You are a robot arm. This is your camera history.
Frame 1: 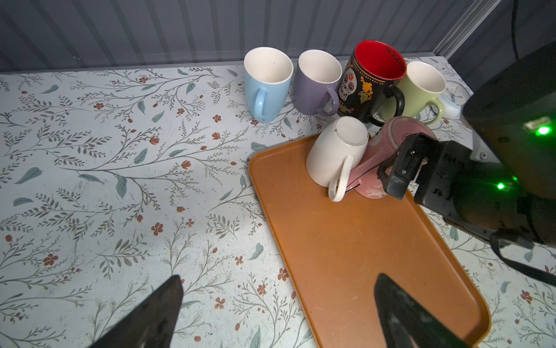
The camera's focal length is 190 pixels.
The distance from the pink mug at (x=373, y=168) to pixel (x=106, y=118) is 468 millimetres.
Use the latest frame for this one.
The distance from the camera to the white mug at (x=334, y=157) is 294 millimetres.
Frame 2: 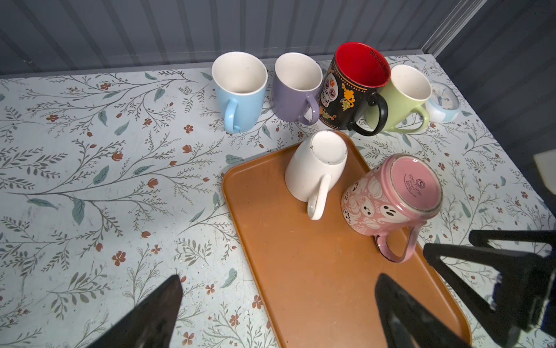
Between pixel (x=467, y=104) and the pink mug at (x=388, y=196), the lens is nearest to the pink mug at (x=388, y=196).
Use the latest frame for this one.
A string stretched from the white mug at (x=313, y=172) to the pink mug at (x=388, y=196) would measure 96 millimetres.
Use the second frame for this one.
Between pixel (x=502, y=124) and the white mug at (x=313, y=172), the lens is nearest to the white mug at (x=313, y=172).
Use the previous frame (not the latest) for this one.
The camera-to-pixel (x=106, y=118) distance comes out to 354 millimetres.
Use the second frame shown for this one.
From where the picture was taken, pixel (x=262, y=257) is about 292 millimetres away.
